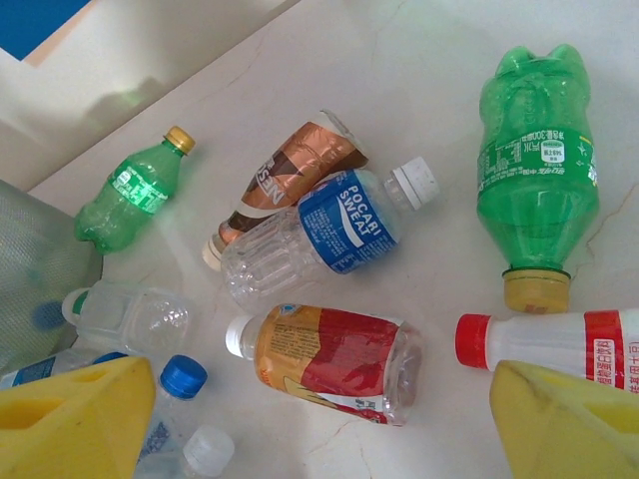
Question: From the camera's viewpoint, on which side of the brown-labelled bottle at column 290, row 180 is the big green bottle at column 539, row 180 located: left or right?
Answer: right

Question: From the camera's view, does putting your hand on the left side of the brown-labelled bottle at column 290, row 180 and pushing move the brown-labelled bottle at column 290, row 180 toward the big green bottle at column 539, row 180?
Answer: yes

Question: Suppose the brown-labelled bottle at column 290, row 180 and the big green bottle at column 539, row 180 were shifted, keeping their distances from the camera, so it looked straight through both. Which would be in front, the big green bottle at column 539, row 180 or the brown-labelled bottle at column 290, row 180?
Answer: the big green bottle

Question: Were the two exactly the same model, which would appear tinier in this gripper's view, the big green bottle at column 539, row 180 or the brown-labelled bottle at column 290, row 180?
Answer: the brown-labelled bottle

